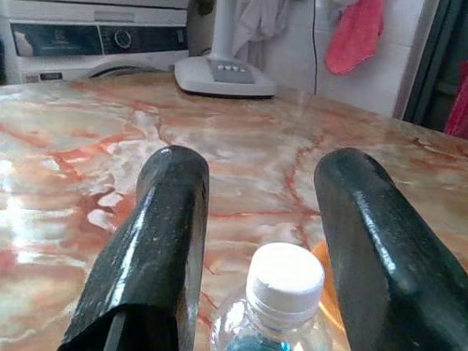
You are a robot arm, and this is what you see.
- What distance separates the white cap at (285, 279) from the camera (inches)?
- Roughly 5.8 in.
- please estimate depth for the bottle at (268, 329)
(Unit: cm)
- Roughly 15.0 cm.
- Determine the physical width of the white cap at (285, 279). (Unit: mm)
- Roughly 29 mm.
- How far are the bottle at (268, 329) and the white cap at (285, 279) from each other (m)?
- Roughly 0.022 m.
